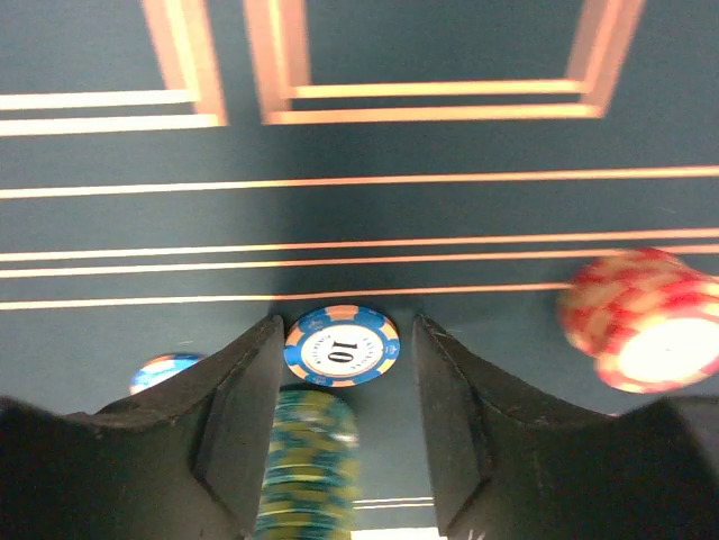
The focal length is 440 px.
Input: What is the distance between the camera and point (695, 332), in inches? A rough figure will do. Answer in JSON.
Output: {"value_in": 5}
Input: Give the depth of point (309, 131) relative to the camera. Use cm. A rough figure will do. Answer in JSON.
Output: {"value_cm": 11}
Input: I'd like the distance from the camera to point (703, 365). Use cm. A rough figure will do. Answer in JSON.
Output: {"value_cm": 13}
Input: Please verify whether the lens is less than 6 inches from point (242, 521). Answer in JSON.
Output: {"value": true}
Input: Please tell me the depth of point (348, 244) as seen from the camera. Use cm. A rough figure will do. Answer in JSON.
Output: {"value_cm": 13}
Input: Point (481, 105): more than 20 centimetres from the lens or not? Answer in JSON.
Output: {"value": false}
